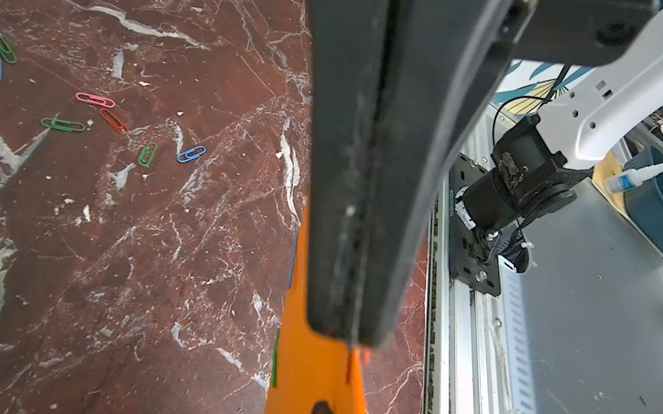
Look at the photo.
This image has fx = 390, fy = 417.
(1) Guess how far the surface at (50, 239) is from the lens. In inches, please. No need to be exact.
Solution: 11 in
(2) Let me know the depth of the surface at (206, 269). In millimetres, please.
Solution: 311 mm
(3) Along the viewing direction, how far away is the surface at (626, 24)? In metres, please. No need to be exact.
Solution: 0.09 m
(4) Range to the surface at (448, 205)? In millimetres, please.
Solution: 499 mm
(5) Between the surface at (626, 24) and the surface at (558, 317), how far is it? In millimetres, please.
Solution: 510 mm
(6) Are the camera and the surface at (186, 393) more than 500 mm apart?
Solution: No
